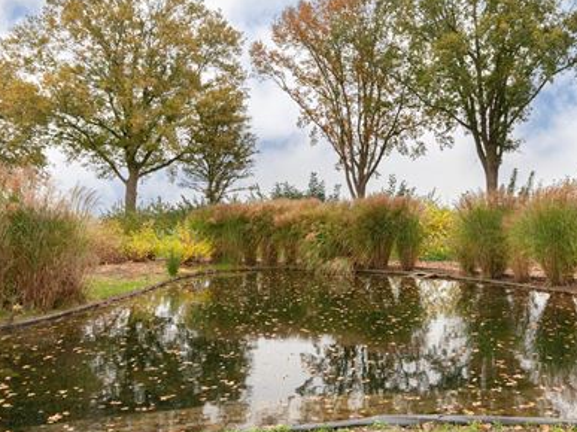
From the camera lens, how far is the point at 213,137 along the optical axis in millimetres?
24538

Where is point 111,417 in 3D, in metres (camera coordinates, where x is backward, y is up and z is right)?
(-4.21, -1.48, -1.30)

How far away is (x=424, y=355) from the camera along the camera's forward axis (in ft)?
18.9

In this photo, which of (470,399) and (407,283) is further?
(407,283)

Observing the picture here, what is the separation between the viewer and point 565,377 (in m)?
4.84

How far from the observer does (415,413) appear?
4.10 m

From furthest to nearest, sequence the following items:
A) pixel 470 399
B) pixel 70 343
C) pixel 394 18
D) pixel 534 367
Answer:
pixel 394 18 > pixel 70 343 > pixel 534 367 > pixel 470 399

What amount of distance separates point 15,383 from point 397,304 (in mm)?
5413

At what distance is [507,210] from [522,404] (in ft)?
22.8

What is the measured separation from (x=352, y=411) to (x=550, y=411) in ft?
4.72

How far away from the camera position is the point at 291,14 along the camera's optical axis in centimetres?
2452

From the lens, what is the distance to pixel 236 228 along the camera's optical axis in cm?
1392

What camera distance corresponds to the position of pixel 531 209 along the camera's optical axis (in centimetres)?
920

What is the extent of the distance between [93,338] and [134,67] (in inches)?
717

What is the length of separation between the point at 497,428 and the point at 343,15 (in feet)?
72.6

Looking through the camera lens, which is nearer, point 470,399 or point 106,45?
point 470,399

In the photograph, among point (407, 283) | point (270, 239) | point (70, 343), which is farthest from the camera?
point (270, 239)

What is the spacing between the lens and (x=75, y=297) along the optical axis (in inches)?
344

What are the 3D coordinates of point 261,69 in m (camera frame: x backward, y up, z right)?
(-26.01, 7.06, -1.26)

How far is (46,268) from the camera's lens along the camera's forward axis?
26.5ft

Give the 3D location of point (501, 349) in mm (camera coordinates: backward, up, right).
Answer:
(-5839, -1410, 2276)

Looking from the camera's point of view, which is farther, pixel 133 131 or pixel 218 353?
pixel 133 131

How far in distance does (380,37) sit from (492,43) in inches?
246
